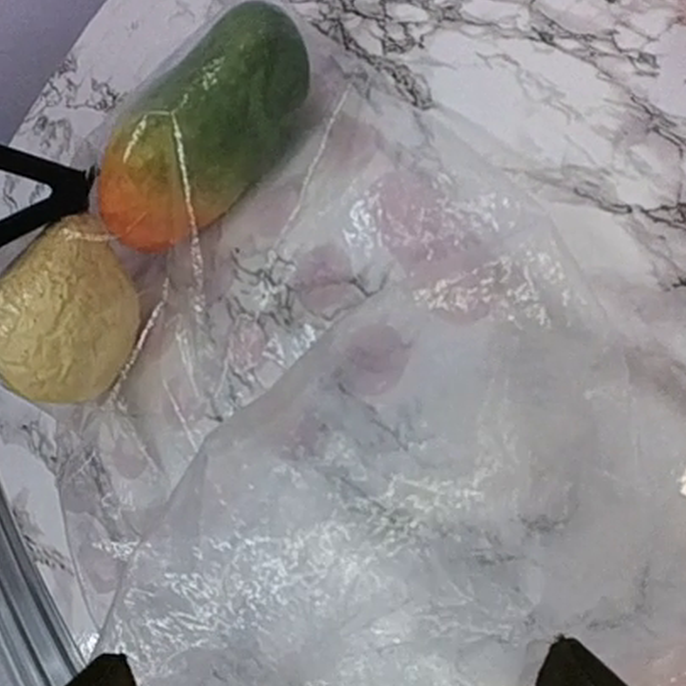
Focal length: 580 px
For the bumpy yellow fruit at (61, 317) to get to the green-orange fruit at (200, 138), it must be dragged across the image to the right.
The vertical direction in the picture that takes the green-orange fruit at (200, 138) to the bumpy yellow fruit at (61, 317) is down.
